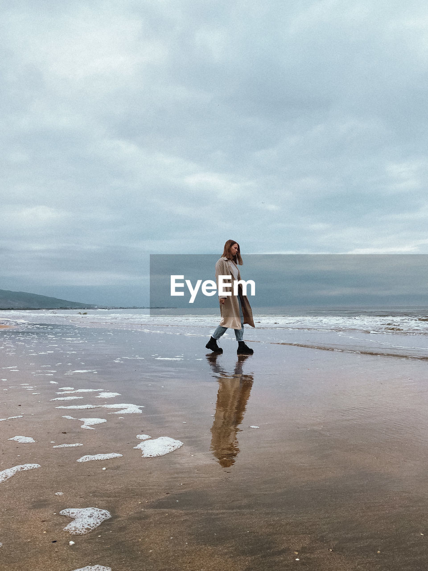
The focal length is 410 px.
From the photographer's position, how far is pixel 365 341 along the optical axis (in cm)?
1011

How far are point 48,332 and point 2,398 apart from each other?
34.8 feet

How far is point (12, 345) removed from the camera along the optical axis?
9156 millimetres

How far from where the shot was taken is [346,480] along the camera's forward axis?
2129 mm

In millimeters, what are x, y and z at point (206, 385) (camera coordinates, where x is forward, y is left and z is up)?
(4781, 87, -1172)

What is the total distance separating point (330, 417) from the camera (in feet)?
11.0

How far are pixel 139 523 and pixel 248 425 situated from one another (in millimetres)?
1573

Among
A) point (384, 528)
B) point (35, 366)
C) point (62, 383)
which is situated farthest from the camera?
point (35, 366)

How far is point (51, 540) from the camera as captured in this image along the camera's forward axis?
1.58 m

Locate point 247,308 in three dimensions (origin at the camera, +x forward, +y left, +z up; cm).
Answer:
(828, -68, -48)

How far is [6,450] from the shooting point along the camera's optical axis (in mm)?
2527

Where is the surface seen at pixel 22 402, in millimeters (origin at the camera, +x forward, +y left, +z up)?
(3762, 1772, -1083)

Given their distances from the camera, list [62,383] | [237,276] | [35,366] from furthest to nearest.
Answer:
[237,276], [35,366], [62,383]

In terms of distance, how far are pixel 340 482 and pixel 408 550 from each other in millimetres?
609

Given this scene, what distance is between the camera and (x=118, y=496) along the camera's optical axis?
6.39ft

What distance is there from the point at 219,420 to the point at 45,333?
11821 mm

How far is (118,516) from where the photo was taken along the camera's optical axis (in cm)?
176

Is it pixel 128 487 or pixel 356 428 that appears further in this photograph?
pixel 356 428

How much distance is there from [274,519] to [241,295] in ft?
21.4

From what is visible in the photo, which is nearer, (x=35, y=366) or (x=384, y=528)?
(x=384, y=528)

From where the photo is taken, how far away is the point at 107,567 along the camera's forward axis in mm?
1436

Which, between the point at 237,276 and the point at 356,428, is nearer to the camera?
the point at 356,428

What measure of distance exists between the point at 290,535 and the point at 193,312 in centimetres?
4445
